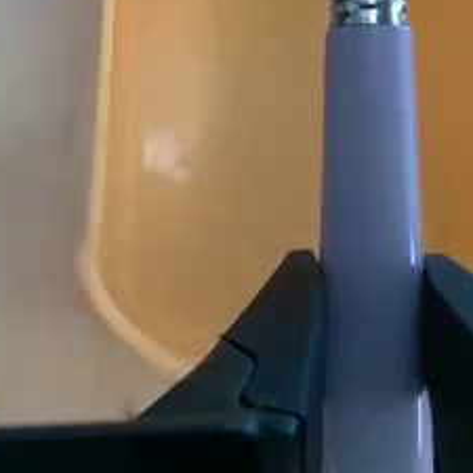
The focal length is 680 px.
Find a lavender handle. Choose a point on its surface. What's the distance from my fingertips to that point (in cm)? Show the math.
Where the fingertips would meet: pixel (388, 280), depth ≈ 10.9 cm
Lavender handle: pixel (368, 240), depth ≈ 9.4 cm
Ahead = object depth - fingertip depth = 9.4 - 10.9 = -1.5 cm
Right of the fingertips ≈ -0.4 cm
Down from the fingertips ≈ -0.8 cm
Straight-line distance = √(ahead² + right² + down²) = √((-1.5)² + (-0.4)² + (-0.8)²) = 1.7 cm
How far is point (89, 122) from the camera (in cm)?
22.7
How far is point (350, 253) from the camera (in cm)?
9.4
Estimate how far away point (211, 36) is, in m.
0.251
